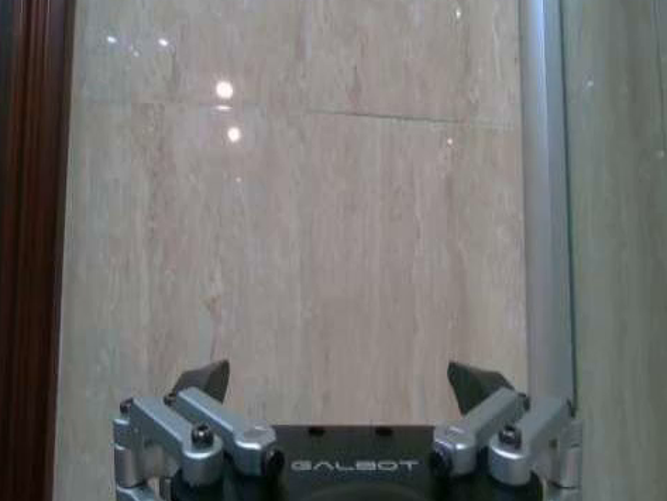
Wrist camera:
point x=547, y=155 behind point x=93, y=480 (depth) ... 7 centimeters.
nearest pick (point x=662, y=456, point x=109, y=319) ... Point x=109, y=319.
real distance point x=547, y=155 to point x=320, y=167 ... 26 centimeters.
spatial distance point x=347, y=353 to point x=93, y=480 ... 27 centimeters.
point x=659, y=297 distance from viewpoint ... 56 centimeters.
